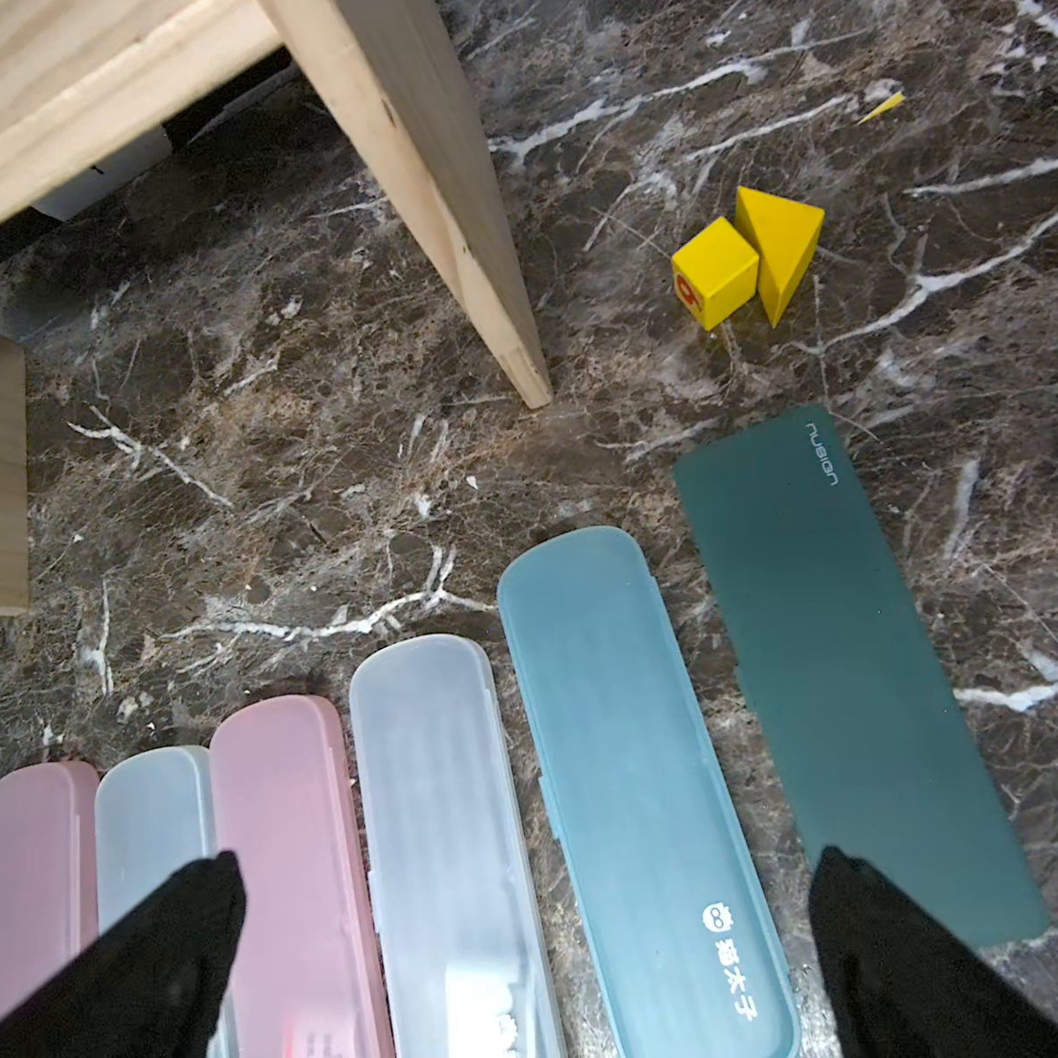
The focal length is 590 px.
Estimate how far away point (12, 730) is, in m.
0.396
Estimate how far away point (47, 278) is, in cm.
47.2
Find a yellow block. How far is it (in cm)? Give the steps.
Position in the image: (717, 262)
Opposite edges: (689, 240), (741, 304)
Size in the image = √((741 - 689)² + (304 - 240)²) = 82 px
Actual size ≈ 3.8 cm
Depth = focal length × actual size / size in the image = 590 × 3.8 / 82 = 27.3 cm
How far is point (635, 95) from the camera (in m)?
0.339
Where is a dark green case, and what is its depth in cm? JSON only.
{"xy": [840, 674], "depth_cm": 23.6}
